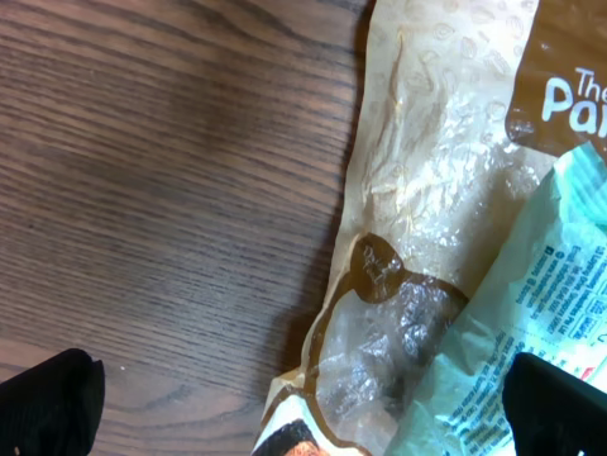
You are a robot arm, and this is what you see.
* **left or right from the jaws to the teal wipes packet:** Right
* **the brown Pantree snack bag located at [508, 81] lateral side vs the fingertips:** Right
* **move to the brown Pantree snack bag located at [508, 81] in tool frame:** Right 6.1 cm, up 5.9 cm, forward 4.9 cm
